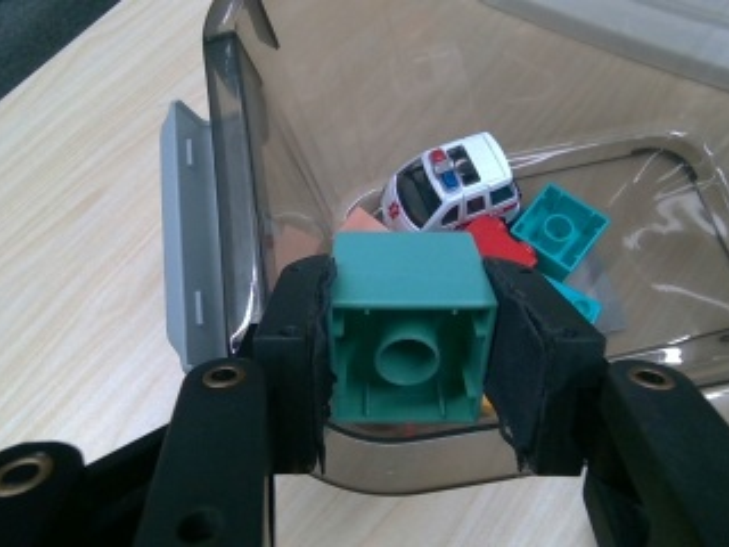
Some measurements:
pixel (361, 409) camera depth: 95mm.
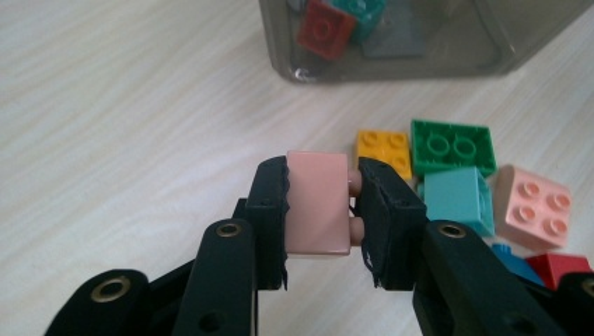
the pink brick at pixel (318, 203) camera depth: 100mm.
